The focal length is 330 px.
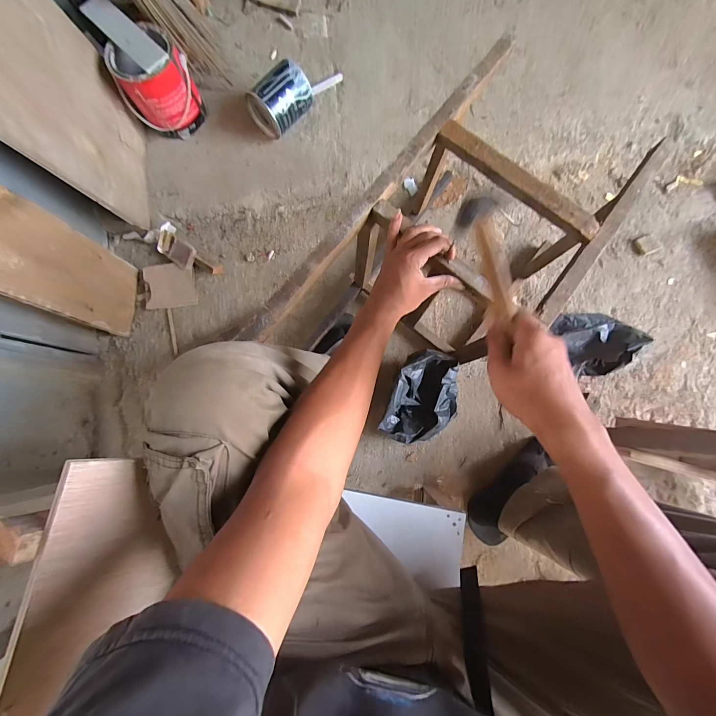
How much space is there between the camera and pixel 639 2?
2.831 feet

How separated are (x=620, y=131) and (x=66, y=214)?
1.33m

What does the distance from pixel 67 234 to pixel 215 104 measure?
522 mm

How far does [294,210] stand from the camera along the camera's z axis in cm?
84.5

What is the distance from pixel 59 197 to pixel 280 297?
0.68 metres

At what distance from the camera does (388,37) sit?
867mm

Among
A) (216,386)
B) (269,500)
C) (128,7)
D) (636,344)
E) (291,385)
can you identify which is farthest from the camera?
(128,7)

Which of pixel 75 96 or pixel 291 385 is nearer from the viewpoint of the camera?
pixel 291 385

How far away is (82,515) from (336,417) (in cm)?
20.9

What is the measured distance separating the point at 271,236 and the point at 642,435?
918mm

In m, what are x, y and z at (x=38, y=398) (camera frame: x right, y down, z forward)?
(-0.617, 0.078, 0.634)

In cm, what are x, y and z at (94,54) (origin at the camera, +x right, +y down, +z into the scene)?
(-58.3, -67.2, 72.7)

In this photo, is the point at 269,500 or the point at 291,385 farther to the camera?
the point at 291,385

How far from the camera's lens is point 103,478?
26.6cm

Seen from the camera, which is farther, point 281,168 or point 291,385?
point 281,168

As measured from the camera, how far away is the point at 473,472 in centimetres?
73.2

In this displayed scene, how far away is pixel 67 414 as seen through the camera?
2.302 ft

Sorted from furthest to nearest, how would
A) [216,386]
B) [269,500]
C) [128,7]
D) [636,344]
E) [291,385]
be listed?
[128,7]
[636,344]
[291,385]
[216,386]
[269,500]

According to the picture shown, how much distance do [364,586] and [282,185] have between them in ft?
2.81

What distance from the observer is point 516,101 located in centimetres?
83.3

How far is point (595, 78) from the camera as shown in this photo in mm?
834

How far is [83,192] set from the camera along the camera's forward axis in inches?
25.88

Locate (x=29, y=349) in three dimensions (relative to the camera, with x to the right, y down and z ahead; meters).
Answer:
(-0.644, -0.017, 0.643)
